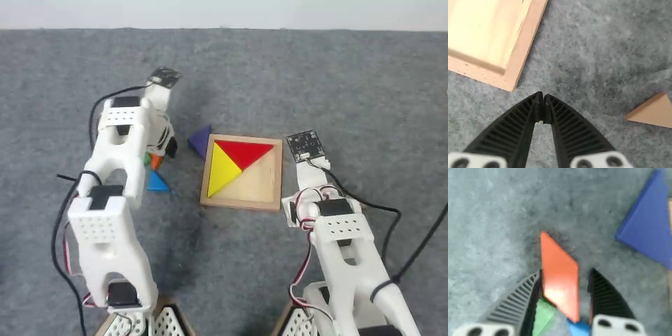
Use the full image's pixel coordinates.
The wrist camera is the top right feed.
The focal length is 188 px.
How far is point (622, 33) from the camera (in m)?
0.141
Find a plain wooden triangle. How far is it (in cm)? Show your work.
Pixel: (656, 111)
Opposite edges: (654, 125), (661, 92)
Size in the image = √((661 − 654)² + (125 − 92)²) = 34 px
Actual size ≈ 2.4 cm
Distance = focal length × actual size / size in the image = 188 × 2.4 / 34 = 13.3 cm
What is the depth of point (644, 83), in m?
0.143
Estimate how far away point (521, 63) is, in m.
0.131
